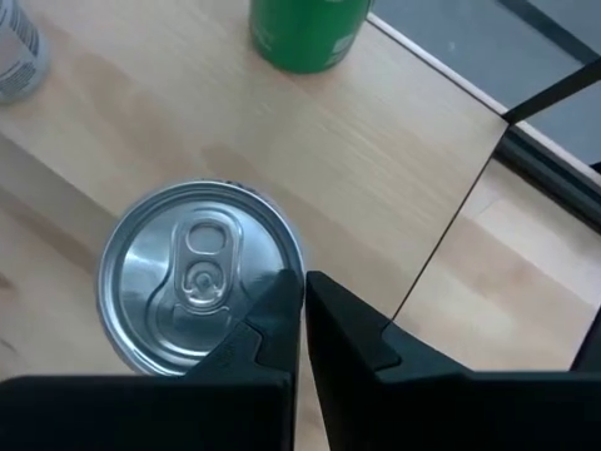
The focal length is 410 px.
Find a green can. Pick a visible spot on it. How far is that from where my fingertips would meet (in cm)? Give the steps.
Where the fingertips would meet: at (311, 292), depth ≈ 10.9 cm
Green can: at (306, 30), depth ≈ 20.2 cm
Ahead = object depth - fingertip depth = 20.2 - 10.9 = 9.3 cm
Right of the fingertips ≈ 0.6 cm
Down from the fingertips ≈ -11.4 cm
Distance = √(ahead² + right² + down²) = √(9.3² + 0.6² + (-11.4)²) = 14.7 cm
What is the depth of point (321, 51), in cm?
22.1
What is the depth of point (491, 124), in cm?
26.2
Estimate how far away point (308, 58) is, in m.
0.226
